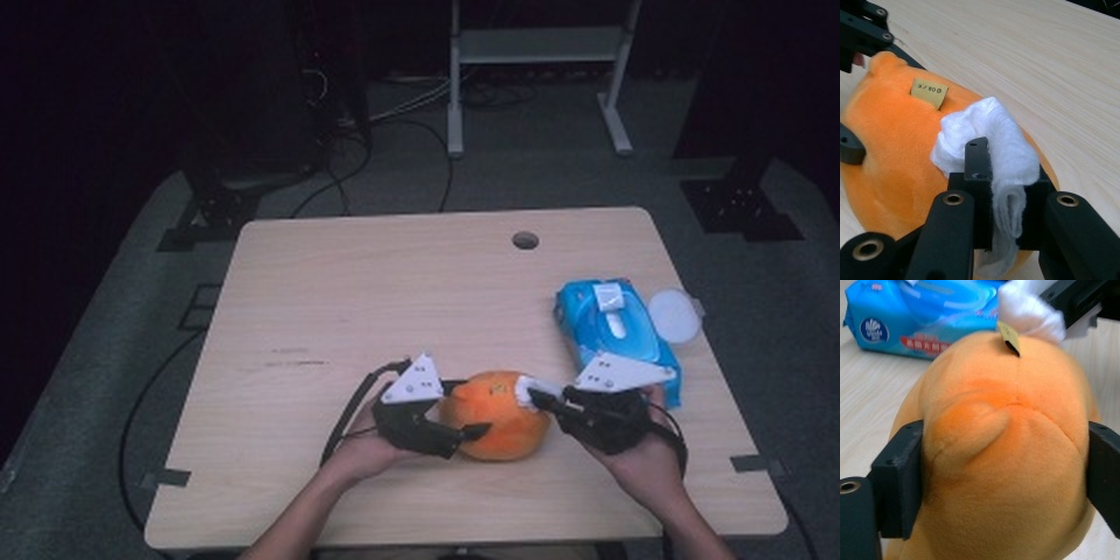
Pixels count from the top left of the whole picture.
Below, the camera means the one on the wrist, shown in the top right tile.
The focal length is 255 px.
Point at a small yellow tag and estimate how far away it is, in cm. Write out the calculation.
Position in the image: (929, 92)
Opposite edges: (911, 87), (943, 98)
Size in pixels = sqrt((943 - 911)^2 + (98 - 87)^2) = 34 px
True size ≈ 1.7 cm
Distance from the camera = focal length * true size / size in pixels = 255 * 1.7 / 34 = 12.8 cm
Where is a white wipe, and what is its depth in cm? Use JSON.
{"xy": [998, 152], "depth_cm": 8.7}
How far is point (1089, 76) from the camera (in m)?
0.336
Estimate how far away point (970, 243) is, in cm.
5.4
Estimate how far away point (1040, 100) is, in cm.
30.2
